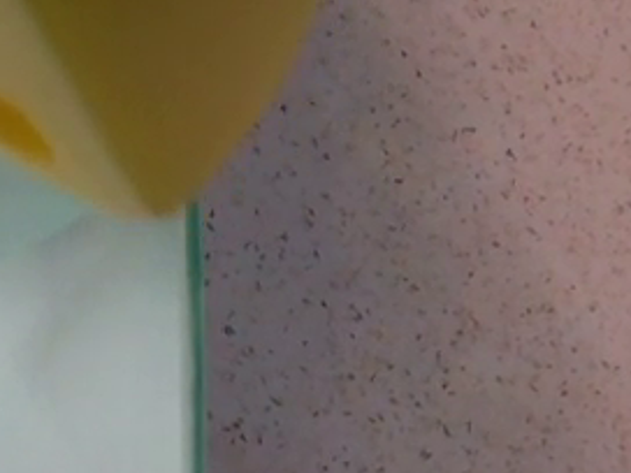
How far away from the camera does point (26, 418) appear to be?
13.9 cm

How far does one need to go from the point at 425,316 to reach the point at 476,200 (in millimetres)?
52

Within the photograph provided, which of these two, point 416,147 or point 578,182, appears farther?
point 578,182

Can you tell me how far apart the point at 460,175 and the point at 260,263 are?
0.090 metres

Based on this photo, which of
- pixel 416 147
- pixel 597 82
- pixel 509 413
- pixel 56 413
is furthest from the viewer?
pixel 597 82

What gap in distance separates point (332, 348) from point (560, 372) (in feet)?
0.288

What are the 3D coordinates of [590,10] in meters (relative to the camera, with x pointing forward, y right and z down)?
(0.398, 0.108, -0.089)

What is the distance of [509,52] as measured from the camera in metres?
0.365

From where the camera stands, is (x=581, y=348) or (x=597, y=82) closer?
(x=581, y=348)

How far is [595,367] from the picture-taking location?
0.325 m

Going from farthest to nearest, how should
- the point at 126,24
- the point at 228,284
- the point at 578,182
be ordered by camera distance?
the point at 578,182 > the point at 228,284 > the point at 126,24

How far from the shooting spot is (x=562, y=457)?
0.303 metres

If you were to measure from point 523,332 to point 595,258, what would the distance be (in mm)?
49

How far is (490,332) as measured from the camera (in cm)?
30.8

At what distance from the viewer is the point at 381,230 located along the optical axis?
302 millimetres

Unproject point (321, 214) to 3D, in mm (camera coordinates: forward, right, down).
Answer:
(293, 1, -6)

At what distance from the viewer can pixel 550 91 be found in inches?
14.49

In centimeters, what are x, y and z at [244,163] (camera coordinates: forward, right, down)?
(28.6, -2.2, -2.2)

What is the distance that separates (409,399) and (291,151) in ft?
0.283

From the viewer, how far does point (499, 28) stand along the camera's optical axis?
367mm

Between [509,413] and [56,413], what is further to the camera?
[509,413]

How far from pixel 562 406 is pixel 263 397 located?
11.1cm

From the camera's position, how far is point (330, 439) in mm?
263
